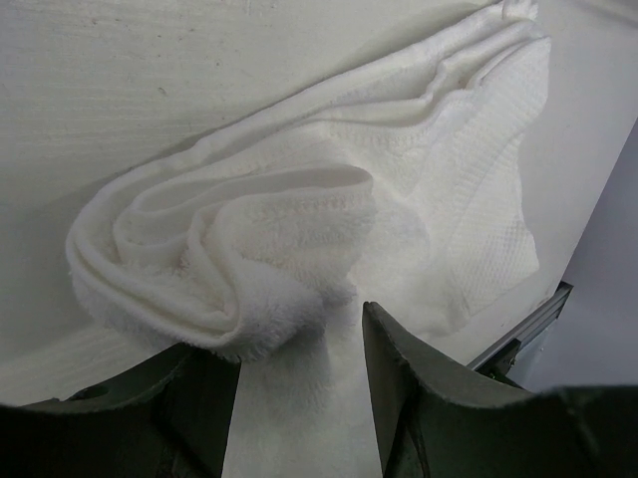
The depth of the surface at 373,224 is 6 in.
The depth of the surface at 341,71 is 6 in.
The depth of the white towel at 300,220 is 6 in.
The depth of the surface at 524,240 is 11 in.
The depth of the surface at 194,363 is 4 in.
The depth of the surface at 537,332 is 26 in.
